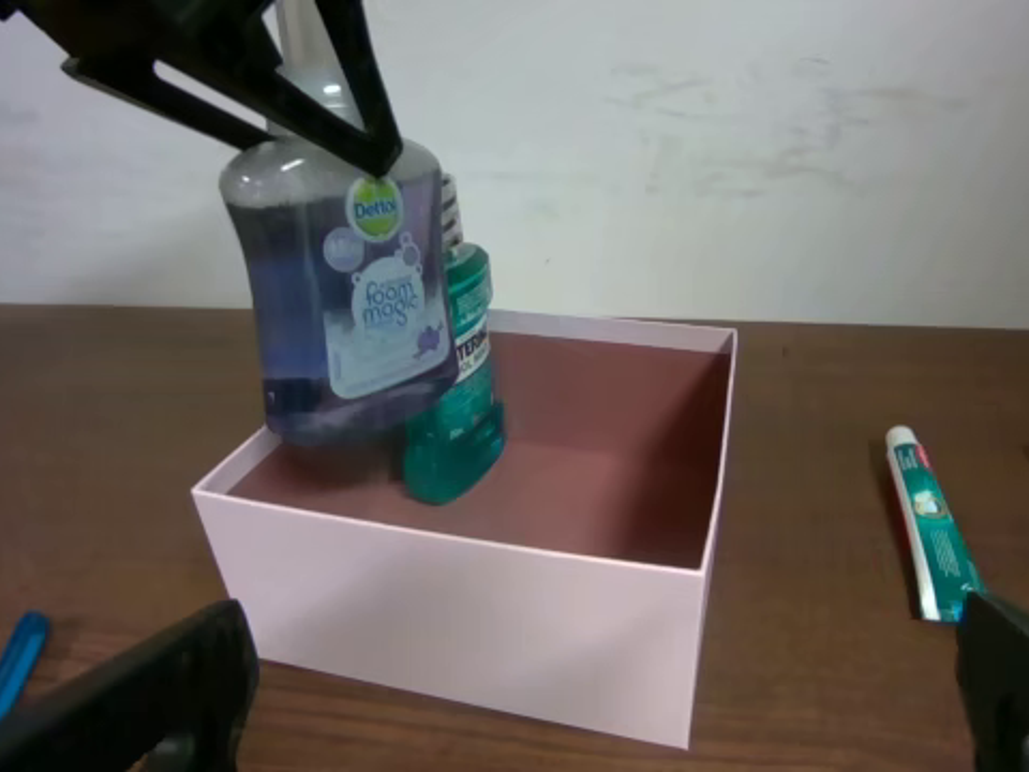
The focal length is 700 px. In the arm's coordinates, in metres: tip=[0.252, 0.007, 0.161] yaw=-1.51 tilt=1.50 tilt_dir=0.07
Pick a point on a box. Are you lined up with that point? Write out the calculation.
Box: at (511, 601)
Spot straight below the gripper: below the image
Error right in the image ≈ -0.027 m
Error up in the image ≈ 0.109 m
Image right, in the arm's axes = (cos(yaw), sin(yaw)) = (cos(-1.51), sin(-1.51)) = (0.061, -0.998)
Image up, in the arm's axes = (-sin(yaw), cos(yaw)) = (0.998, 0.061)
Move = error right × image right + error up × image up = -0.027 × (0.061, -0.998) + 0.109 × (0.998, 0.061) = (0.107, 0.034) m
New position = tip + move = (0.252, 0.007) + (0.107, 0.034) = (0.359, 0.041) m
Length of the move = √(0.107² + 0.034²) = 0.112 m
Lined up (within 0.02 m)? 0.112 ≥ 0.02, so no
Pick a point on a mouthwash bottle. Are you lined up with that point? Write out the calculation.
Mouthwash bottle: at (453, 449)
Spot straight below the gripper: below the image
Error right in the image ≈ -0.078 m
Error up in the image ≈ 0.254 m
Image right, in the arm's axes = (cos(yaw), sin(yaw)) = (cos(-1.51), sin(-1.51)) = (0.061, -0.998)
Image up, in the arm's axes = (-sin(yaw), cos(yaw)) = (0.998, 0.061)
Move = error right × image right + error up × image up = -0.078 × (0.061, -0.998) + 0.254 × (0.998, 0.061) = (0.249, 0.093) m
New position = tip + move = (0.252, 0.007) + (0.249, 0.093) = (0.501, 0.100) m
Length of the move = √(0.249² + 0.093²) = 0.266 m
Lined up (within 0.02 m)? 0.266 ≥ 0.02, so no
